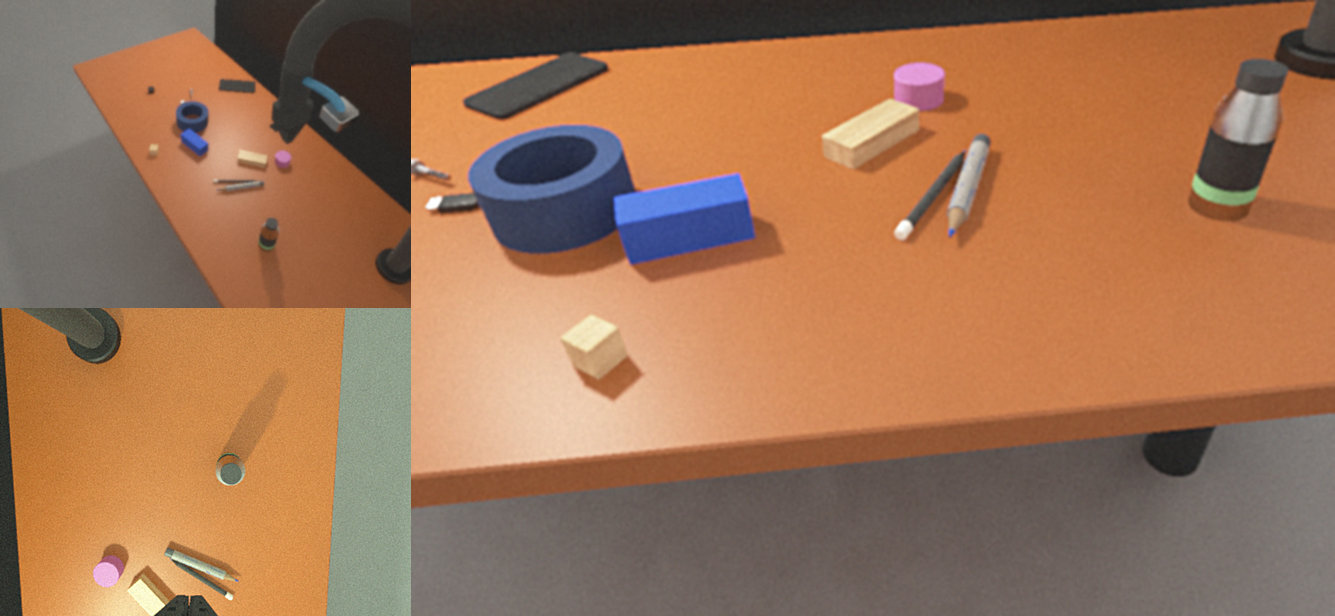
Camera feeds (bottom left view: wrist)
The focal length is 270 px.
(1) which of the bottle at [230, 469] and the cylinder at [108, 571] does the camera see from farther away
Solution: That would be the cylinder.
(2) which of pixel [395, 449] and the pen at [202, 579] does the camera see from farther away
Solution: That would be pixel [395, 449].
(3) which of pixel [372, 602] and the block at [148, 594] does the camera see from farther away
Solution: That would be pixel [372, 602].
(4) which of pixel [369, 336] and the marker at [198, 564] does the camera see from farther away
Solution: That would be pixel [369, 336].
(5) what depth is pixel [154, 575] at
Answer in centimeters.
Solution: I'd estimate 52.4 centimeters.
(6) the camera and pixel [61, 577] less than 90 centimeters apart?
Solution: yes
